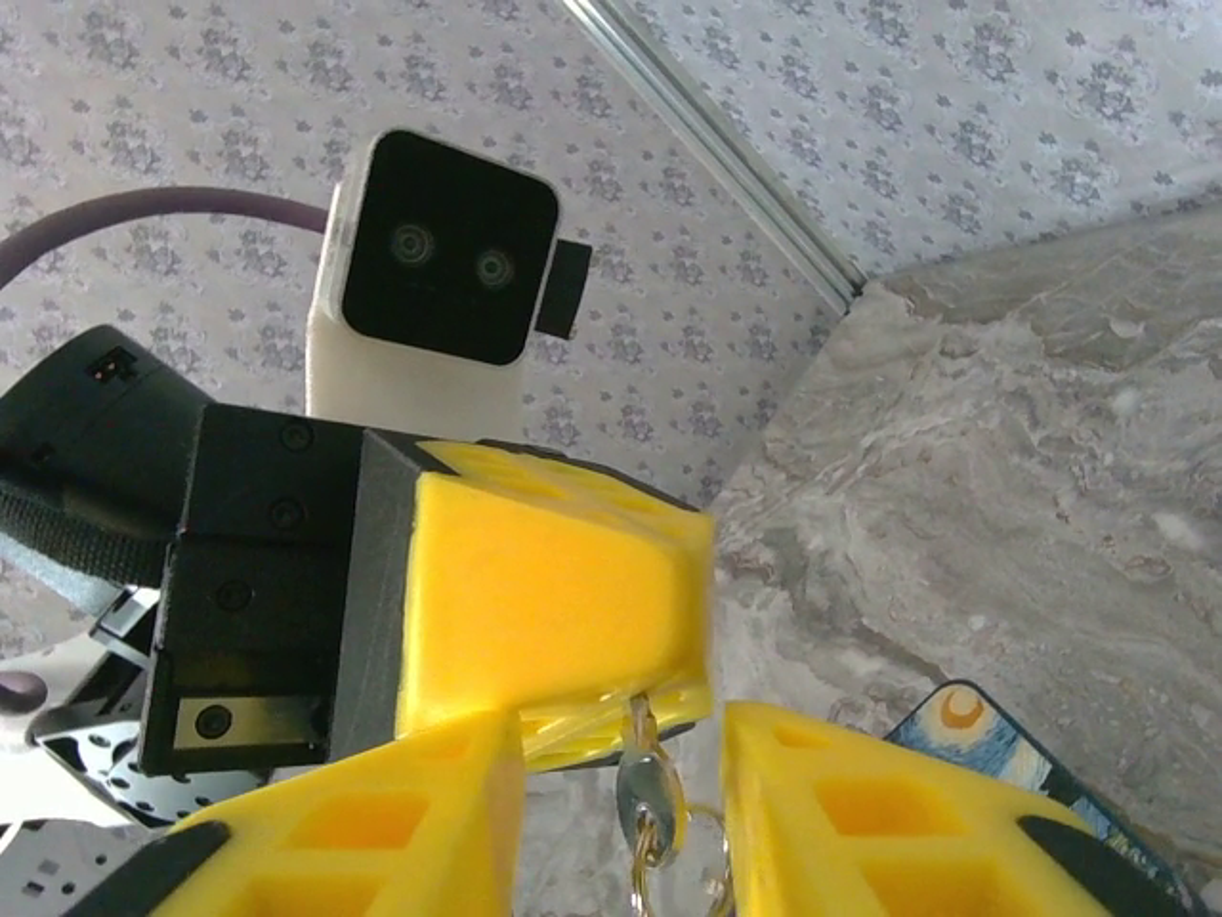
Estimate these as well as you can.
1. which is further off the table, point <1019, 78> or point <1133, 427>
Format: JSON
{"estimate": "point <1019, 78>"}
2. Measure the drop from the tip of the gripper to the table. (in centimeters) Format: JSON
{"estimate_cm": 31.1}
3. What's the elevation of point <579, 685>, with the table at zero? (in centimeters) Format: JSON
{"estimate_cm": 32.1}
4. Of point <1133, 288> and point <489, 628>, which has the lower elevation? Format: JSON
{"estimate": "point <1133, 288>"}
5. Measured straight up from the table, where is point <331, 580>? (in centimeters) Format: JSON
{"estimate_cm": 34.1}
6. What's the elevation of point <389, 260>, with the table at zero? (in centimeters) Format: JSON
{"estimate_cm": 37.1}
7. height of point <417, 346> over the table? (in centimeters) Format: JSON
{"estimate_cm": 35.6}
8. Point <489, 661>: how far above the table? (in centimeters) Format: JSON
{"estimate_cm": 33.0}
